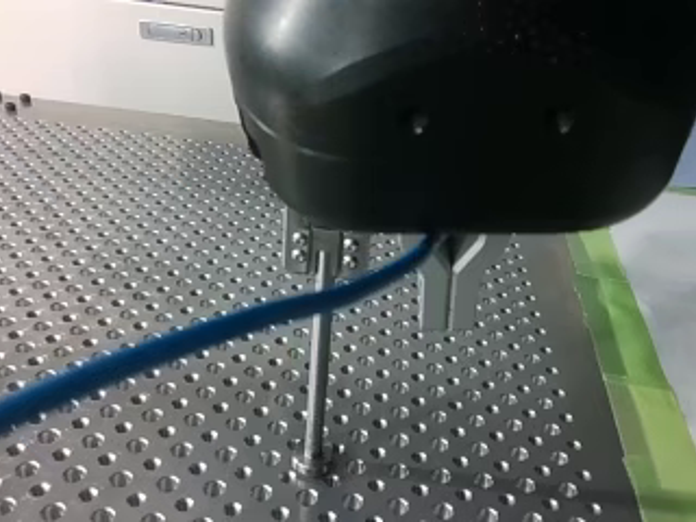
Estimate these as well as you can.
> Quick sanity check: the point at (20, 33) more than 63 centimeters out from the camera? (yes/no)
Yes.
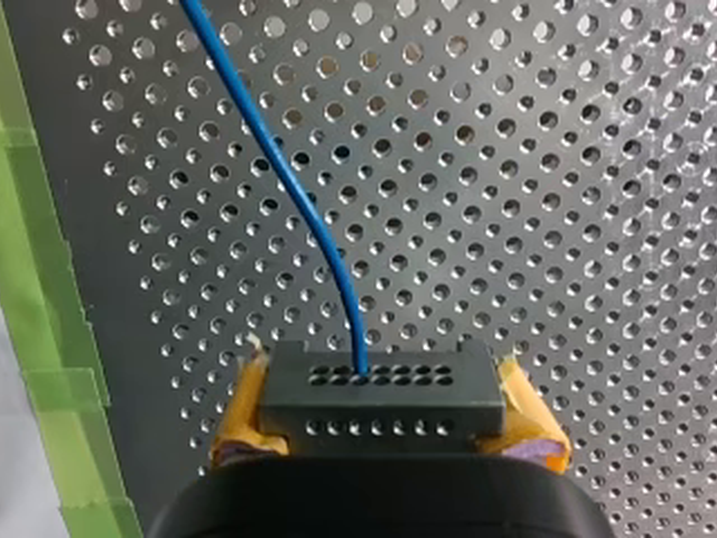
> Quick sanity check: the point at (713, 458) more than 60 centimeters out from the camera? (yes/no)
No.
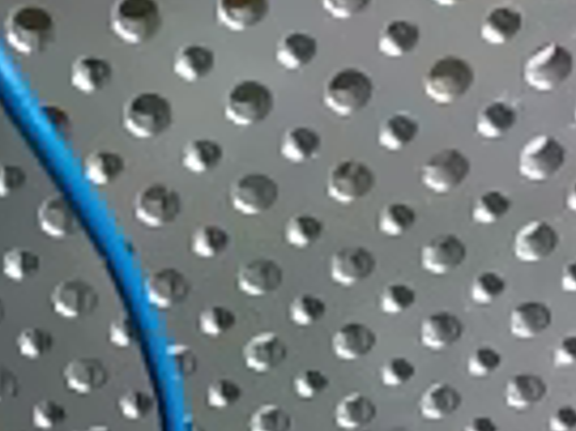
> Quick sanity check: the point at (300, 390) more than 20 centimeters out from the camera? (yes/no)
Yes.
